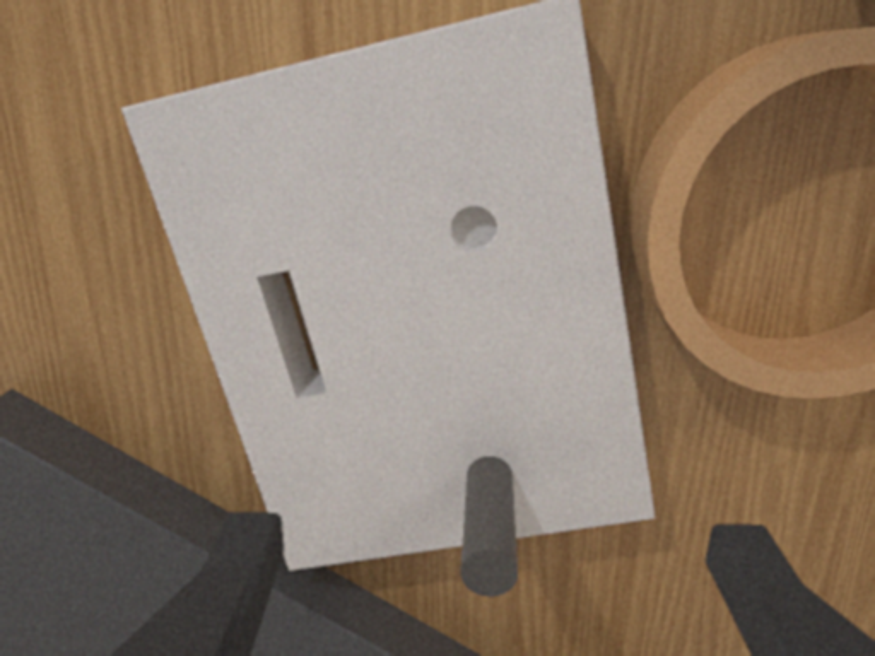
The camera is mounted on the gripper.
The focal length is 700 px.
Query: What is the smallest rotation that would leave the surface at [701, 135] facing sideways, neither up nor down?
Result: About 90 degrees.
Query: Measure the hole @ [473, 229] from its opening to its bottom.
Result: About 6 mm.
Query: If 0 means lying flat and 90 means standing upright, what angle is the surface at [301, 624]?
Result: About 0 degrees.
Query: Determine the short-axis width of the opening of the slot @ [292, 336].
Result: About 9 mm.
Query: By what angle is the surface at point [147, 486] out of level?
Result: About 90 degrees.
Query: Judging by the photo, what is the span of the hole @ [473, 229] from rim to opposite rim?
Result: About 12 mm.
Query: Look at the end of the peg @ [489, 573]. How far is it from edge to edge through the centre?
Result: About 14 mm.
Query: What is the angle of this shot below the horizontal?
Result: About 69 degrees.
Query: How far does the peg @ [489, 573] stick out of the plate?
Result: About 43 mm.
